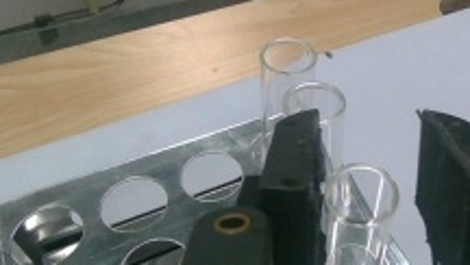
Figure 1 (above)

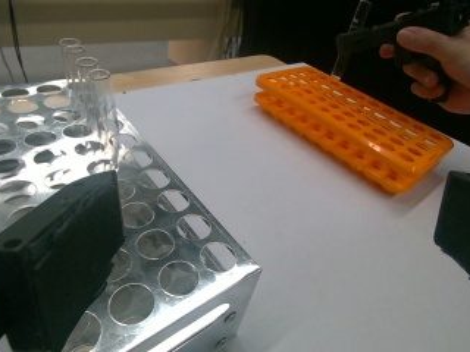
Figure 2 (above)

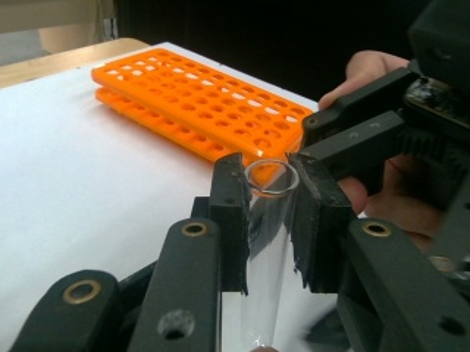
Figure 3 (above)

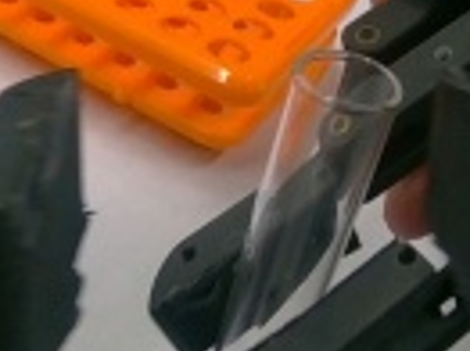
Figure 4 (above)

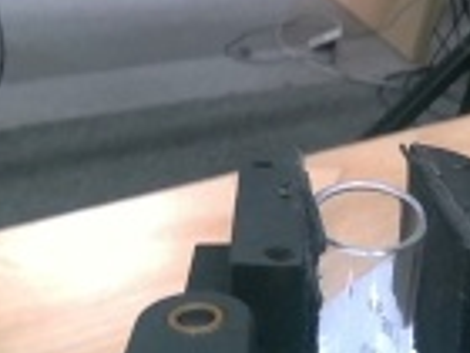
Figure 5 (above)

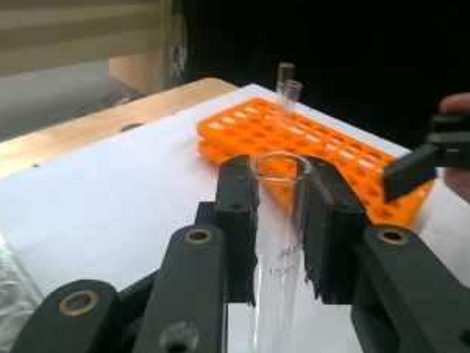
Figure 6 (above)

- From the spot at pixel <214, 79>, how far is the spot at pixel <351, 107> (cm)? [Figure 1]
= 9.7
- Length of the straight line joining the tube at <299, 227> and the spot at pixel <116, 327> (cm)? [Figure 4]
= 16.4
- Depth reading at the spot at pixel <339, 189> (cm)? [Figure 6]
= 8.7
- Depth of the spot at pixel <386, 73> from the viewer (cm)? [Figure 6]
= 103.0
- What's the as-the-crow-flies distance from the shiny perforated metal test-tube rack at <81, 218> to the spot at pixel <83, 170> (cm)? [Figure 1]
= 10.9
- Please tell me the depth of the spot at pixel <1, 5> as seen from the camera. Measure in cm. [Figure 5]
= 194.9
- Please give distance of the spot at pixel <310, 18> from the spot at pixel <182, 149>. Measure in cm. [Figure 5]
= 73.7
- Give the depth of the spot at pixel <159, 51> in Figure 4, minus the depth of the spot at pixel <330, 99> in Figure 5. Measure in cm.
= -140.5
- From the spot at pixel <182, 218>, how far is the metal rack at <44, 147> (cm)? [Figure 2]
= 10.6
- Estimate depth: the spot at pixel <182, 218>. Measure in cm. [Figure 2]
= 18.4
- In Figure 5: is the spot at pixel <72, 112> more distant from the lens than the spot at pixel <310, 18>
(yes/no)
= no
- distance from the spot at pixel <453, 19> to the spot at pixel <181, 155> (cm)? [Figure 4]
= 18.7
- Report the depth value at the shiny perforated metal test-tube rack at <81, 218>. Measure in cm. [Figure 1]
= 14.2
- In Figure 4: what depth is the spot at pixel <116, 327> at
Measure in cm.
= 26.1
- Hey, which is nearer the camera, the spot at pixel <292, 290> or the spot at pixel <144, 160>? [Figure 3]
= spot at pixel <292, 290>
